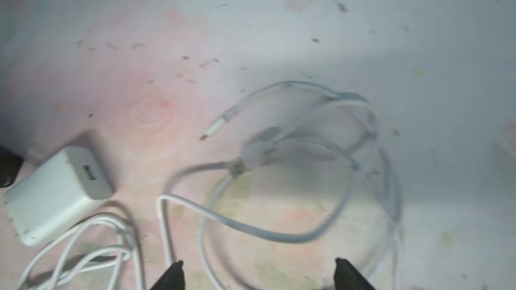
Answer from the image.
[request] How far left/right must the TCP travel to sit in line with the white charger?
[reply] 143 millimetres left
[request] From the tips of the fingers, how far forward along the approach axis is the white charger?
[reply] roughly 69 millimetres
